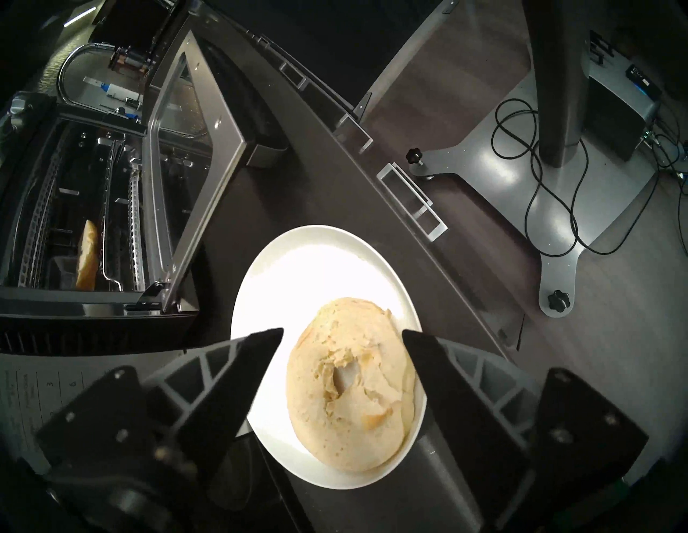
Query: From this vantage point, how far off is the spot at x=412, y=197, in inches? Answer in JSON.
Result: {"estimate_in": 11.3}
Query: Please identify which of the spot at x=326, y=20 and the spot at x=467, y=377 is nearest the camera. Answer in JSON.
Result: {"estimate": "spot at x=467, y=377"}
Query: Estimate the distance between the camera and the spot at x=501, y=38. (Unit: inches) Answer in JSON.
Result: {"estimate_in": 34.1}
Query: I need to know which is nearer the camera, the spot at x=595, y=249 or the spot at x=288, y=174. Answer in JSON.
Result: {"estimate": "spot at x=288, y=174"}
Query: Give me the depth of the spot at x=292, y=190. (Unit: inches) Answer in JSON.
Result: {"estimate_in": 9.3}
Query: What is the distance between the spot at x=292, y=190 and the spot at x=412, y=197, measured point to point, in inches? Answer in JSON.
Result: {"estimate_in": 5.2}
